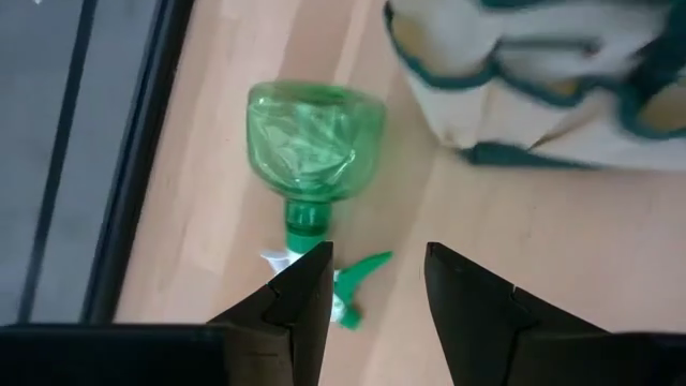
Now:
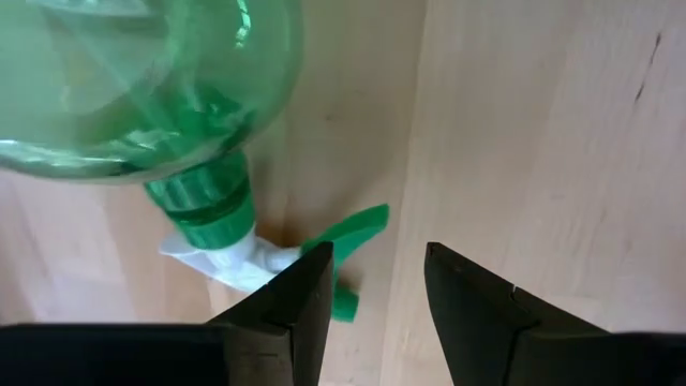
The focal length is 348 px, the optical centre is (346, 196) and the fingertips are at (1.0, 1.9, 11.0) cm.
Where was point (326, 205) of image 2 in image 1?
[361, 250]
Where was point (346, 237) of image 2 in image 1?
[362, 265]
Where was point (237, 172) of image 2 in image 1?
[326, 215]
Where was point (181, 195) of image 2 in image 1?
[299, 215]
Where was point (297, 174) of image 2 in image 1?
[351, 231]
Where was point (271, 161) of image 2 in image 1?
[339, 222]
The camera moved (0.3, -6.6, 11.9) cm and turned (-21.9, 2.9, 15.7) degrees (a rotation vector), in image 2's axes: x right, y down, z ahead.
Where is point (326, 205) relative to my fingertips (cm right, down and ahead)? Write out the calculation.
Same point in image 1: (361, 250)
Lens distortion: small
Without the rotation = (361, 250) rotated by (21.9, -2.9, -15.7) degrees = (339, 113)
Parallax in y = 113 - 205 = -92 px
Pixels from centre = 113 - 196 = -83 px
Depth = (focal length * move down - pixels from centre * move ahead) / parallax = (348 * (-6.6) - (-83) * 11.9) / (-92) = (-2296.8 - (-987.7)) / (-92) = -1309.1 / (-92) = 14.2 cm
Right of the camera = (x - centre x) * depth / focal length = (326 - 346) * 14.2 / 348 = -0.8 cm
Down from the camera = (y - centre y) * depth / focal length = (205 - 196) * 14.2 / 348 = 0.4 cm
Offset = (right, down, depth) - fingertips = (-0.8, 0.4, 14.2) - (1.0, 1.9, 11.0) = (-1.8, -1.5, 3.2) cm
Between the fingers? no
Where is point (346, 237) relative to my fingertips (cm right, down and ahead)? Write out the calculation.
Same point in image 1: (362, 265)
Lens distortion: small
Without the rotation = (362, 265) rotated by (21.9, -2.9, -15.7) degrees = (344, 127)
Parallax in y = 127 - 237 = -110 px
Pixels from centre = 127 - 196 = -69 px
Depth = (focal length * move down - pixels from centre * move ahead) / parallax = (348 * (-6.6) - (-69) * 11.9) / (-110) = (-2296.8 - (-821.1)) / (-110) = -1475.7 / (-110) = 13.4 cm
Right of the camera = (x - centre x) * depth / focal length = (346 - 346) * 13.4 / 348 = 0.0 cm
Down from the camera = (y - centre y) * depth / focal length = (237 - 196) * 13.4 / 348 = 1.6 cm
Offset = (right, down, depth) - fingertips = (0.0, 1.6, 13.4) - (1.0, 1.9, 11.0) = (-1.0, -0.3, 2.4) cm
Between the fingers? no
